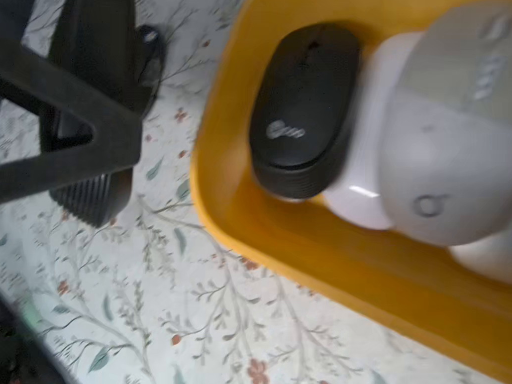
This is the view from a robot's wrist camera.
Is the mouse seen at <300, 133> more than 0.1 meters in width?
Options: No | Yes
No
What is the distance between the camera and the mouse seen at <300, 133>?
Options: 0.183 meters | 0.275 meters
0.183 meters
